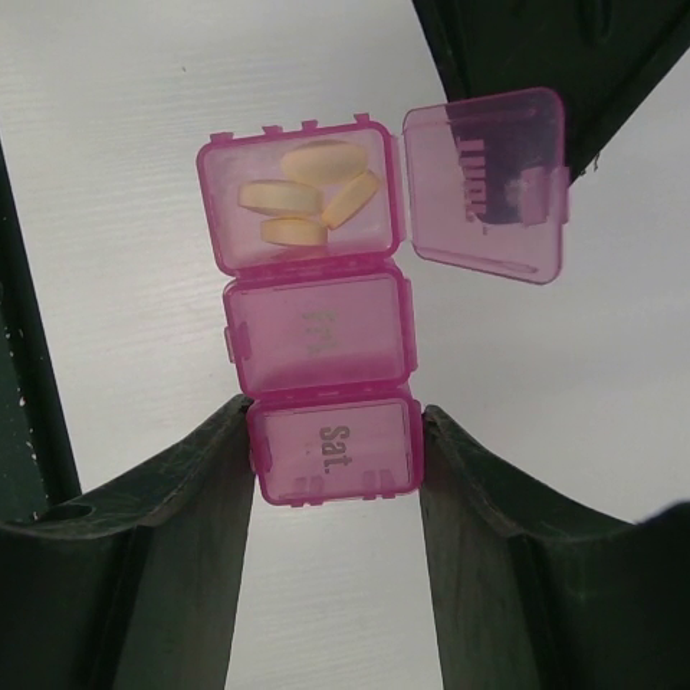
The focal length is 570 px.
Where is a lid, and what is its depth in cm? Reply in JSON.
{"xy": [486, 168], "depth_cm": 10.0}
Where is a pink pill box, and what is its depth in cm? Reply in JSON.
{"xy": [321, 322], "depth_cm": 11.9}
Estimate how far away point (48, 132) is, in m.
0.288
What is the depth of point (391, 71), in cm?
29.5
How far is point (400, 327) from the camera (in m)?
0.119
